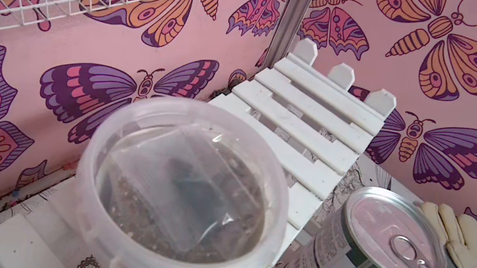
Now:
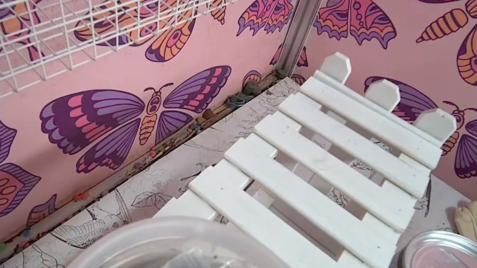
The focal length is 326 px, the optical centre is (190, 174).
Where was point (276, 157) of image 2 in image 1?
[249, 112]
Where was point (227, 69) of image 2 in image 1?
[215, 64]
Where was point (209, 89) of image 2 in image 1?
[197, 81]
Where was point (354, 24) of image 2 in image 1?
[333, 36]
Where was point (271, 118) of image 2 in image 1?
[248, 83]
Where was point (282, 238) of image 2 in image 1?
hidden
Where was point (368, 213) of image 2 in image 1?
[319, 159]
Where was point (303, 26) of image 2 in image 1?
[287, 33]
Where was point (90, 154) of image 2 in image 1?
[82, 126]
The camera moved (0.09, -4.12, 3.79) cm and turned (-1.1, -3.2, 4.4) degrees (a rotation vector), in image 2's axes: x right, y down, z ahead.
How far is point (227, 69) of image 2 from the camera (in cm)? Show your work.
Same point in image 1: (215, 64)
Lens distortion: small, but non-square pixels can throw off triangulation
Depth by eye ≈ 60.0 cm
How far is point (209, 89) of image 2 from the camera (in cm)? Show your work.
Same point in image 1: (197, 81)
Lens distortion: small, but non-square pixels can throw off triangulation
Depth by eye ≈ 59.8 cm
